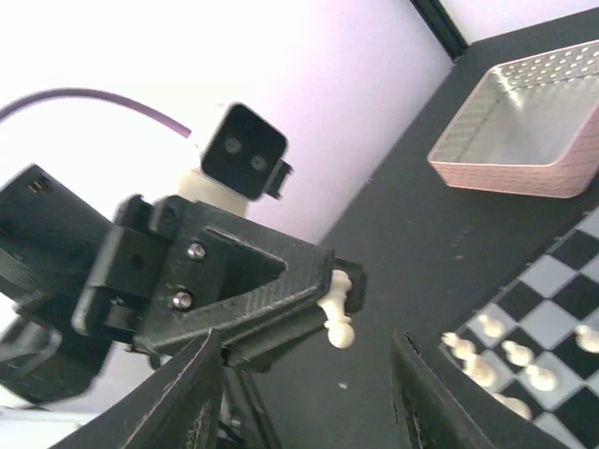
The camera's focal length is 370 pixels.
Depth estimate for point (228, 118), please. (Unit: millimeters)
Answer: The camera is 183 millimeters from point (228, 118).
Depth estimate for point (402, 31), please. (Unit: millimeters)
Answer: The camera is 706 millimeters from point (402, 31).
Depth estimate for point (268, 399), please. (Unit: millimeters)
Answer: The camera is 517 millimeters from point (268, 399).
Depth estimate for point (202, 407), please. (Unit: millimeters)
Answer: The camera is 79 millimeters from point (202, 407).
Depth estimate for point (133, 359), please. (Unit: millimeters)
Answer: The camera is 668 millimeters from point (133, 359).
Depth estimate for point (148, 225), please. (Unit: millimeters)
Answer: The camera is 159 millimeters from point (148, 225).
